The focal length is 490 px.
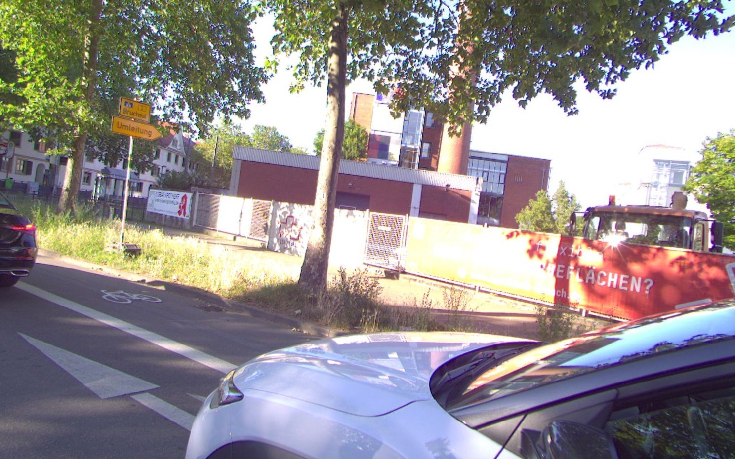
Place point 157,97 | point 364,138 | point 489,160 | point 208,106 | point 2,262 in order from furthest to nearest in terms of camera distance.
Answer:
1. point 489,160
2. point 364,138
3. point 208,106
4. point 157,97
5. point 2,262

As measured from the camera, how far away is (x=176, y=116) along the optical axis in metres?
19.8

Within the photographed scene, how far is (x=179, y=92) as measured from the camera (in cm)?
1922

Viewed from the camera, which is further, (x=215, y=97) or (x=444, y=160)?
(x=444, y=160)

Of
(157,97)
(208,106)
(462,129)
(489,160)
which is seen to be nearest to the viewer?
(462,129)

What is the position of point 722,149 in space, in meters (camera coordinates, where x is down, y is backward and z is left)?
(-4.01, -25.96, -18.50)

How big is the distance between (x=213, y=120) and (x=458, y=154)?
37.8 metres

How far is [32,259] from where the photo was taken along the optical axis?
19.9ft

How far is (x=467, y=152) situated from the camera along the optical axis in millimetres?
55356

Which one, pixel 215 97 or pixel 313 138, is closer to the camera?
pixel 215 97

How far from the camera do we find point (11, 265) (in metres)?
5.86

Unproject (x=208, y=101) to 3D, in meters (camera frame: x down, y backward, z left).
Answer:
(-4.96, -19.37, 6.37)

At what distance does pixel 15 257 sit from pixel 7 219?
47 cm

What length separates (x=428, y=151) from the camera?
2472 inches

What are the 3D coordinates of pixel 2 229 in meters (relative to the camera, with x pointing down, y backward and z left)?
(0.00, -5.73, 4.39)

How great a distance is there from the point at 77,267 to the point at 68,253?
960mm

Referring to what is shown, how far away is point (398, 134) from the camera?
54.4 metres

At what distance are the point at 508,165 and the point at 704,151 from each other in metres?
36.1

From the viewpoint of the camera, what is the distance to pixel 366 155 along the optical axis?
52.4 m

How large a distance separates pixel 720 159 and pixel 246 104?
23930 millimetres

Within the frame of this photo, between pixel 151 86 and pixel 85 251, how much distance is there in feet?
31.9

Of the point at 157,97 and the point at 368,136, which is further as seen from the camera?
the point at 368,136

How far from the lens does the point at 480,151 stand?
6279 cm
